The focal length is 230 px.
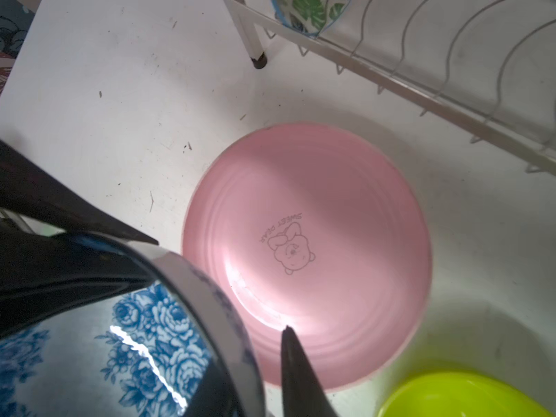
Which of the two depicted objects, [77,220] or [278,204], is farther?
[278,204]

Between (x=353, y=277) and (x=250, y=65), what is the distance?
231 millimetres

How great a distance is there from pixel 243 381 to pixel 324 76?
0.249m

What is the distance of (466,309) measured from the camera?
202 millimetres

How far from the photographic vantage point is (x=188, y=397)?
105 mm

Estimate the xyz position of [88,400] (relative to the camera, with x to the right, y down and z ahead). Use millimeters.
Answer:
(-86, 81, 100)

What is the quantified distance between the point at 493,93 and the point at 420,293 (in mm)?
167

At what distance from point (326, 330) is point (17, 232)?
0.202 m

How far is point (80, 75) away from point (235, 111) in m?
0.263

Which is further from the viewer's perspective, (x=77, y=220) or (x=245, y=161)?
(x=245, y=161)

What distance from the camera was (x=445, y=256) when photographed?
207 mm

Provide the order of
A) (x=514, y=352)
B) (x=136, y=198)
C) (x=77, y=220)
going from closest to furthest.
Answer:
(x=77, y=220)
(x=514, y=352)
(x=136, y=198)

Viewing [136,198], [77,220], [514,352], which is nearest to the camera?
[77,220]

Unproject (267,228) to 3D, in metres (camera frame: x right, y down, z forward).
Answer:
(-0.010, 0.017, 0.216)

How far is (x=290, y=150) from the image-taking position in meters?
0.204

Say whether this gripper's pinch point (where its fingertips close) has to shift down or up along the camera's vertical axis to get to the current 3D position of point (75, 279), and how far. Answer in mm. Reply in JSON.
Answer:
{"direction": "up", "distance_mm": 27}

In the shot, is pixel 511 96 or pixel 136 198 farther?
pixel 136 198

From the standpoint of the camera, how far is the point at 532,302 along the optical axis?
19.3 cm

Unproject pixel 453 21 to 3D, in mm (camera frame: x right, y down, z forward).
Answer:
(152, -152, 214)

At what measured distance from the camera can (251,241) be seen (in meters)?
0.219

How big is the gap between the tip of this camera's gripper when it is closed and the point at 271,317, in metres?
0.125

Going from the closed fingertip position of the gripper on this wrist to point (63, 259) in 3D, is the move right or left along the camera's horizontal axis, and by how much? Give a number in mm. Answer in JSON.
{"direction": "left", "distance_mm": 59}

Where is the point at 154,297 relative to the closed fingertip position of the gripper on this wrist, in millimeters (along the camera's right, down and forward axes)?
(-51, -9, 14)

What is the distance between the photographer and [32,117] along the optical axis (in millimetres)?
337

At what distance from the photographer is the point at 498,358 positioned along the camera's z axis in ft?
0.642

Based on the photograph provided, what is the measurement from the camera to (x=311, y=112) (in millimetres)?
239

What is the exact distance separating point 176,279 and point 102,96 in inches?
14.24
